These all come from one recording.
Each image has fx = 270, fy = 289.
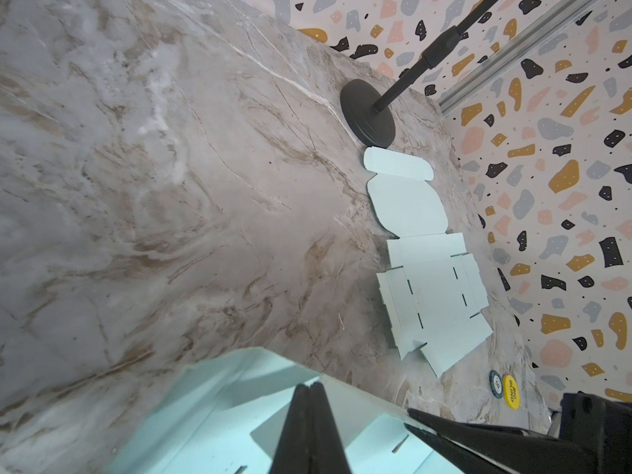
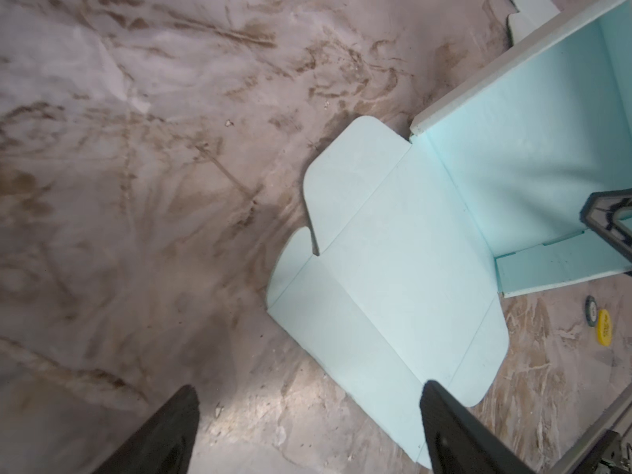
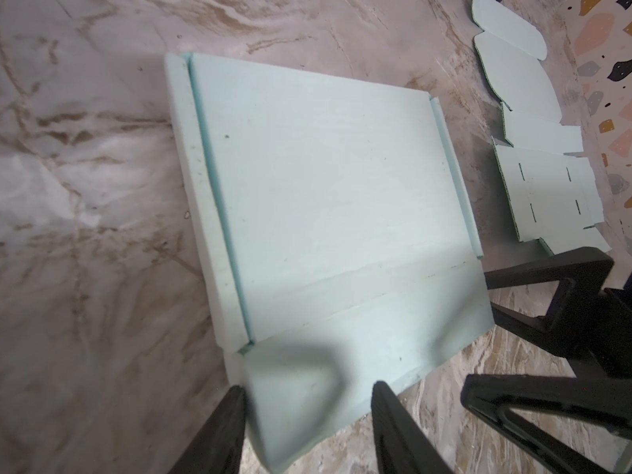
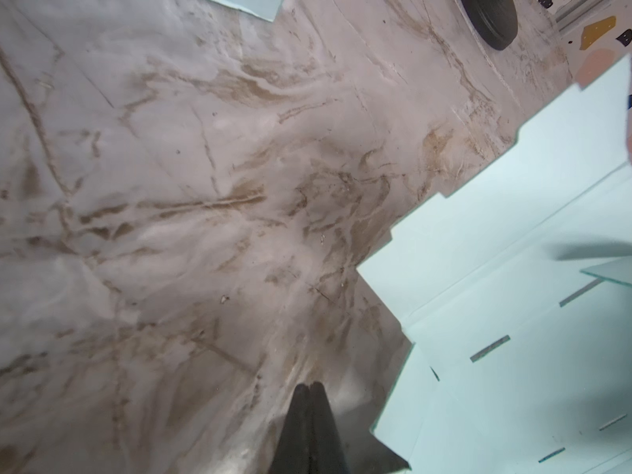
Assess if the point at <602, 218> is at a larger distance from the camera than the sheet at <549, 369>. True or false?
False.
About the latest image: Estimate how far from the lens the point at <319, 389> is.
88 mm.
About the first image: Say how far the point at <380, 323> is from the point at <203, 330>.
207 mm.
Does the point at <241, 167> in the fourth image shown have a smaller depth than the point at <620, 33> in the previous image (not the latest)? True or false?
True.
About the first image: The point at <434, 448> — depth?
148 mm.
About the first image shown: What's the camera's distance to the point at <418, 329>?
364 mm.
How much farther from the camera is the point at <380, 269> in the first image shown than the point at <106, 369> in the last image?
262 mm.
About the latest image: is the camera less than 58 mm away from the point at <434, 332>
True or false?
False.
